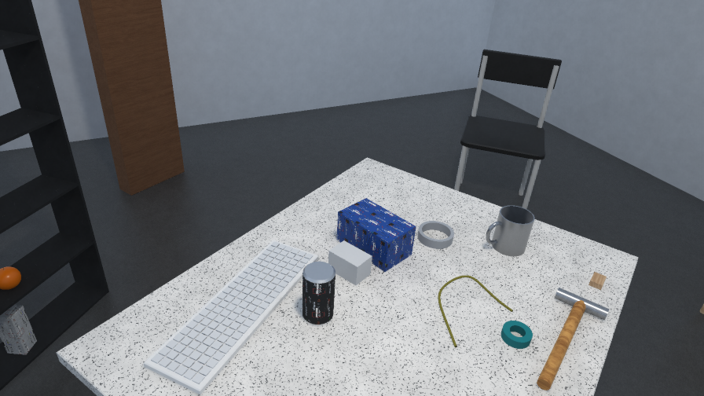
### Less than 3000 millimeters between the lens and the box seen at 350,262?
Yes

### Find the distance between the block seen at 597,280 and the camera.
1181 millimeters

### What is the Euclidean distance between the box seen at 350,262 and the block seen at 597,280?
594 millimeters

### What distance is pixel 358,280 from the camera at?
1141 millimeters

### How far is pixel 520,252 from where the picture was taken?
1268 millimeters

### Checking: how far is pixel 14,62 from my camera right now?
1676 millimeters

### what's the gap in depth from pixel 260,317 to pixel 511,139
1679 millimeters

### Range to pixel 490,126?
2842 millimeters

